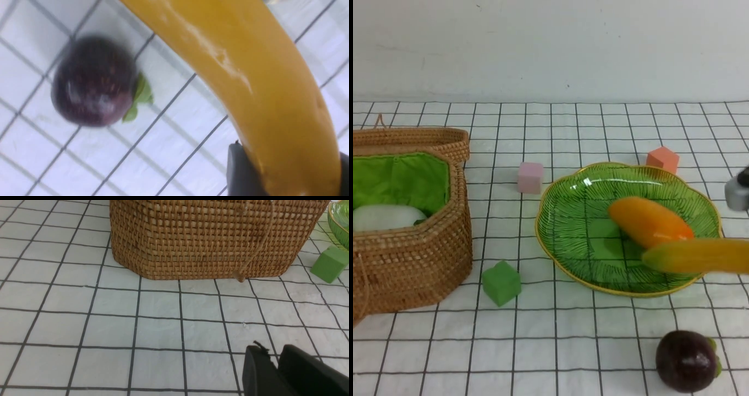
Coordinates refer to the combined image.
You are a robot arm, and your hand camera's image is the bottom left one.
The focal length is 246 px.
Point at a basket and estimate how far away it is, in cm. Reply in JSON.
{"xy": [207, 241], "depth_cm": 28.1}
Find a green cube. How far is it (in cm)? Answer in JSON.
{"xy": [329, 263], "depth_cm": 34.7}
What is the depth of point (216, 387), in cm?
22.2
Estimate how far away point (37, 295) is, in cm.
26.8
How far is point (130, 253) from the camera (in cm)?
29.7
